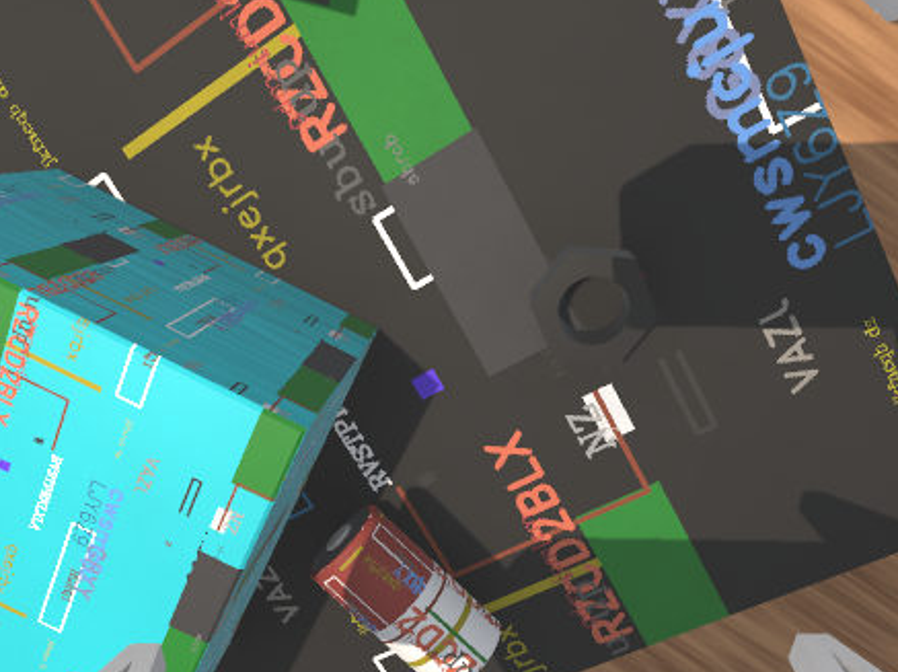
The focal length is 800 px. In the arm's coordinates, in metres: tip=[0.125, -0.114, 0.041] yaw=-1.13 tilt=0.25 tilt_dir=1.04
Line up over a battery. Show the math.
Battery: pixel (405, 601)
Spot straight below the gripper: (497, 400)
Offset right in the picture ≈ -0.022 m
Offset up in the picture ≈ -0.048 m
Picture right, in the arm's axes = (cos(yaw), sin(yaw)) = (cos(-1.13), sin(-1.13)) = (0.427, -0.904)
Picture up, in the arm's axes = (-sin(yaw), cos(yaw)) = (0.904, 0.427)
Move = offset right × picture right + offset up × picture up = -0.022 × (0.427, -0.904) + (-0.048) × (0.904, 0.427) = (-0.053, -0.001) m
Goal = tip + move = (0.125, -0.114) + (-0.053, -0.001) = (0.072, -0.115) m
Distance to move = √((-0.053)² + (-0.001)²) = 0.053 m
Lined up already (within 0.02 m)? 0.053 ≥ 0.02, so no
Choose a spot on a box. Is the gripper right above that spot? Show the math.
Box: pixel (31, 457)
Spot straight below the gripper: (497, 400)
Offset right in the picture ≈ -0.085 m
Offset up in the picture ≈ 0.012 m (measured in the arm's xy plane; from this camera angle, the point appears below the landing spot)
Picture right, in the arm's axes = (cos(yaw), sin(yaw)) = (cos(-1.13), sin(-1.13)) = (0.427, -0.904)
Picture up, in the arm's axes = (-sin(yaw), cos(yaw)) = (0.904, 0.427)
Move = offset right × picture right + offset up × picture up = -0.085 × (0.427, -0.904) + 0.012 × (0.904, 0.427) = (-0.025, 0.082) m
Goal = tip + move = (0.125, -0.114) + (-0.025, 0.082) = (0.100, -0.032) m
Distance to move = √((-0.025)² + 0.082²) = 0.086 m
Lined up (within 0.02 m)? 0.086 ≥ 0.02, so no
